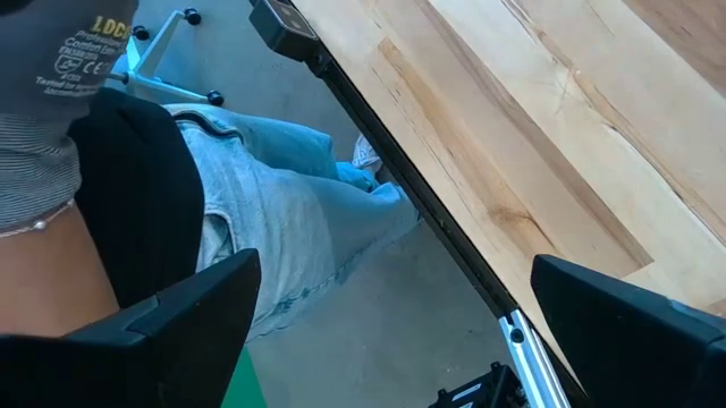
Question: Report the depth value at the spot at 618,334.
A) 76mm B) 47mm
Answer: A) 76mm

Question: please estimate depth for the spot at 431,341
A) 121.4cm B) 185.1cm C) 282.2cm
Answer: A) 121.4cm

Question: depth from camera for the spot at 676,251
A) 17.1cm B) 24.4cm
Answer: B) 24.4cm

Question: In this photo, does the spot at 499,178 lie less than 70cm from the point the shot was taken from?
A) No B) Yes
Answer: B) Yes

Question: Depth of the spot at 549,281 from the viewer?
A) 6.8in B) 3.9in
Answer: B) 3.9in

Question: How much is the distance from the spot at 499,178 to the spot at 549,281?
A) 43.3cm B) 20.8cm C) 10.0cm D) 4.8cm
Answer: B) 20.8cm

